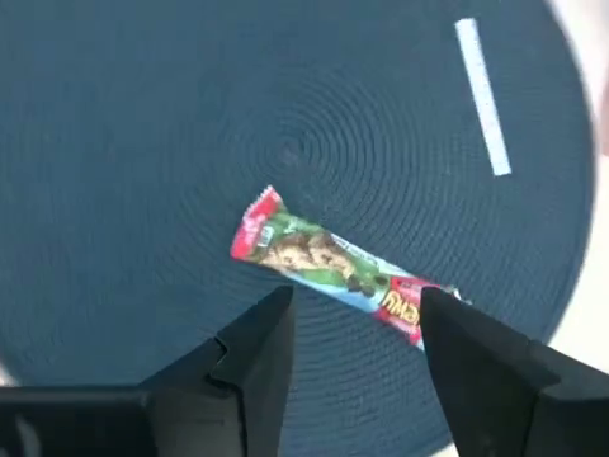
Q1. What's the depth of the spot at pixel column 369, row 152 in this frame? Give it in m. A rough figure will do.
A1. 0.24 meters

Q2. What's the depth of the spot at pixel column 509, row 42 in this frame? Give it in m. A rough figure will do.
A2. 0.25 meters

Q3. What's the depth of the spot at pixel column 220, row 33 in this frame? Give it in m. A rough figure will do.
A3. 0.24 meters

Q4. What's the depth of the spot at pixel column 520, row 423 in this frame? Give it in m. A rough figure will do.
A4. 0.06 meters

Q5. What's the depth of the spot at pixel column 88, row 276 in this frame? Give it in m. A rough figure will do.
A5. 0.23 meters

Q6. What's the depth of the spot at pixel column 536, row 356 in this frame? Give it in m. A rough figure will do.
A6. 0.07 meters

